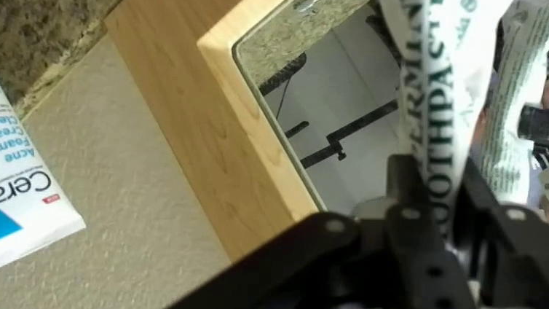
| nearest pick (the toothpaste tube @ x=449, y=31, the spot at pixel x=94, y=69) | The toothpaste tube @ x=449, y=31. |
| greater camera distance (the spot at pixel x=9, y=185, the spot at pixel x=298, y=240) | The spot at pixel x=9, y=185. |
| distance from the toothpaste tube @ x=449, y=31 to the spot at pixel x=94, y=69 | 0.333 m. |
